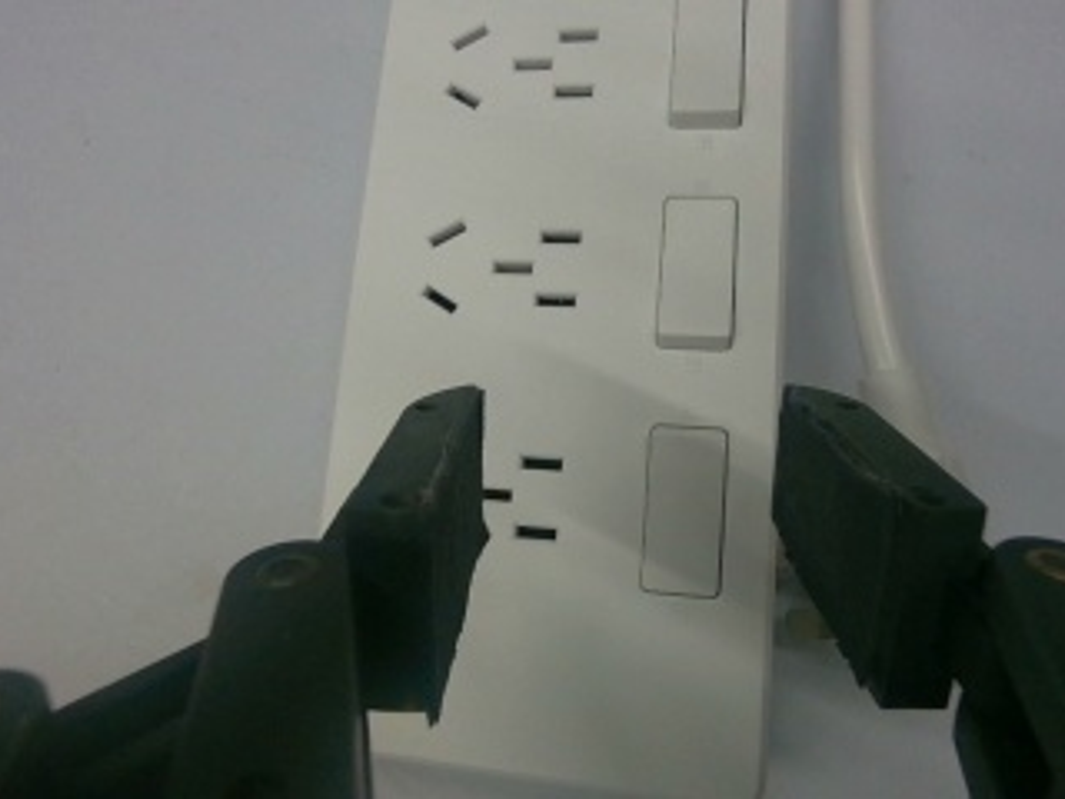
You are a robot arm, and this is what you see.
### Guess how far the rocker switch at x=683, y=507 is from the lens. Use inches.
Approximately 5.0 inches.

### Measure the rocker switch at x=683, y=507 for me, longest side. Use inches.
Approximately 1.1 inches.

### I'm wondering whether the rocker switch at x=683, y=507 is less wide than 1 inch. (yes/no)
Yes.

